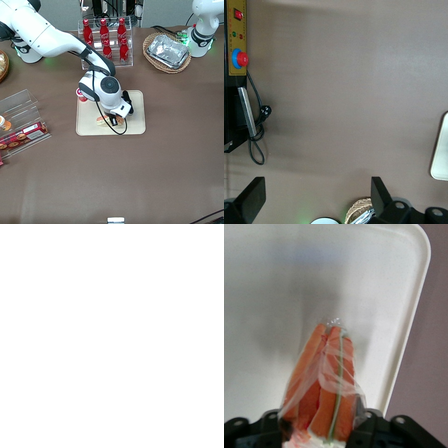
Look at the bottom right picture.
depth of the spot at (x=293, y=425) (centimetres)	10.2
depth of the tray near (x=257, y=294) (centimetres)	19.0
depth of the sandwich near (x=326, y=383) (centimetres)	11.7
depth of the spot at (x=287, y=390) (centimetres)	11.8
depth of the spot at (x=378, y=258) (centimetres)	18.7
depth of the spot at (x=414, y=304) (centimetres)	19.3
